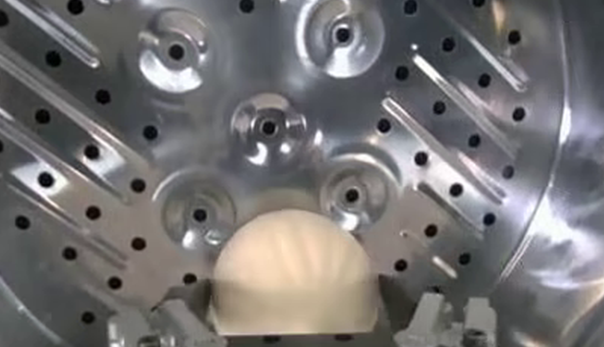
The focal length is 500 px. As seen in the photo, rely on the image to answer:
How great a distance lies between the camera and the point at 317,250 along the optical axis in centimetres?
22.6

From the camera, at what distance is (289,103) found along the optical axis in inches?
8.80

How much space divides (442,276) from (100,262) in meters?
0.17

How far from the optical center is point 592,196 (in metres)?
0.22

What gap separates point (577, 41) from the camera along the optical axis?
0.23 metres

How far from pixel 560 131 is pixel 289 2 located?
5.63 inches

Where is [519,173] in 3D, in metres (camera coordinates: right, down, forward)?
(0.106, 0.000, 0.246)

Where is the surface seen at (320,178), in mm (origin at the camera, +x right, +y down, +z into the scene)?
(8, 2, 234)

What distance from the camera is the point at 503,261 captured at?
0.834 ft

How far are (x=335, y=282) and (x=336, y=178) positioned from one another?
4.8cm

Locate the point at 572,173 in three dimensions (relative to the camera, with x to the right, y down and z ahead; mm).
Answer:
(126, 0, 235)

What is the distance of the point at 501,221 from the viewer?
0.822ft

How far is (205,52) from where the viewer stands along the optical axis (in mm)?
213

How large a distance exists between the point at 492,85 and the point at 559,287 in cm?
9.4

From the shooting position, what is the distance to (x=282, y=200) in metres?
0.23

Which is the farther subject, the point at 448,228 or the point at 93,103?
the point at 448,228

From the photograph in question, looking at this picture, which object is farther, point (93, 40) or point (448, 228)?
point (448, 228)

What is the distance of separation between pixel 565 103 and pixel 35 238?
25.4cm

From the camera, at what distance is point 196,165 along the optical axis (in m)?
0.22
